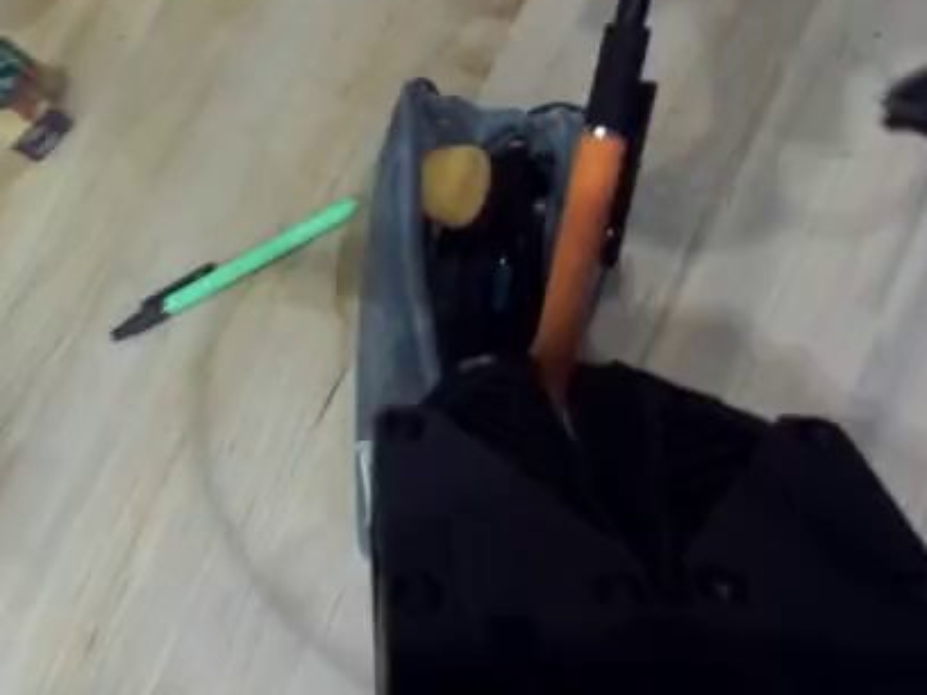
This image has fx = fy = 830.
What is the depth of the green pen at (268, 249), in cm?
43.8
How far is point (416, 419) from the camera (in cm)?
16.3
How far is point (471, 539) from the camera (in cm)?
13.5
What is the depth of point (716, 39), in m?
0.429
